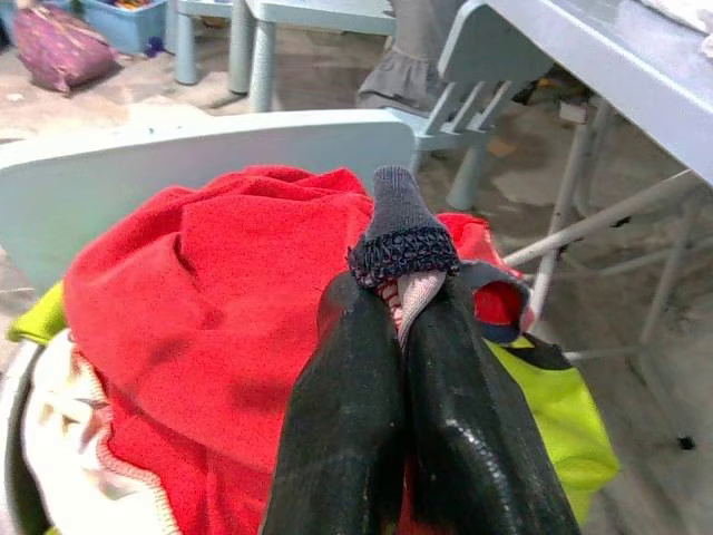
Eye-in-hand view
Compute the depth of the dark knitted cuff at pixel <401, 229> in camera coordinates. about 0.078 m
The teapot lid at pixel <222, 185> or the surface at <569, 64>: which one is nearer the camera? no teapot lid in this image
